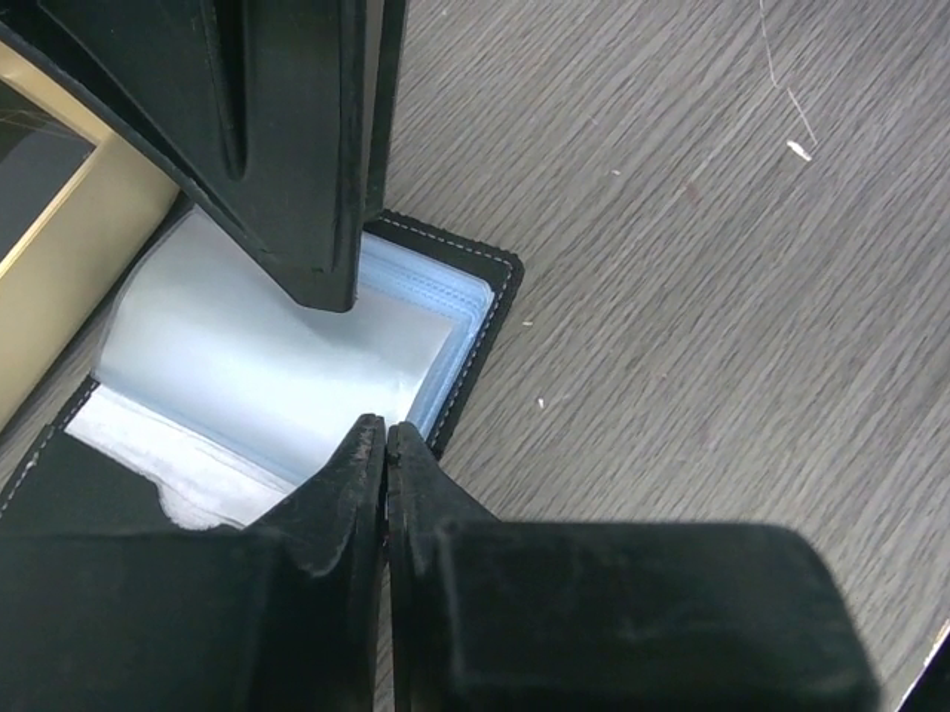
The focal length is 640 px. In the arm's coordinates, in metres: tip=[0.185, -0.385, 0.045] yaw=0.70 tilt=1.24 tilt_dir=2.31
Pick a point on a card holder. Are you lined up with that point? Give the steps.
Card holder: pixel (73, 490)
Spot straight below the gripper: (395, 461)
Gap right in the picture ≈ -0.089 m
Gap up in the picture ≈ -0.008 m
Picture right, in the arm's axes = (cos(yaw), sin(yaw)) = (cos(0.70), sin(0.70)) = (0.765, 0.644)
Picture up, in the arm's axes = (-sin(yaw), cos(yaw)) = (-0.644, 0.765)
Move = gap right * picture right + gap up * picture up = -0.089 * (0.765, 0.644) + (-0.008) * (-0.644, 0.765) = (-0.063, -0.063) m
Goal = tip + move = (0.185, -0.385) + (-0.063, -0.063) = (0.122, -0.448) m
Length of the move = sqrt((-0.063)^2 + (-0.063)^2) = 0.089 m
Lined up (within 0.02 m)? 0.089 >= 0.02, so no
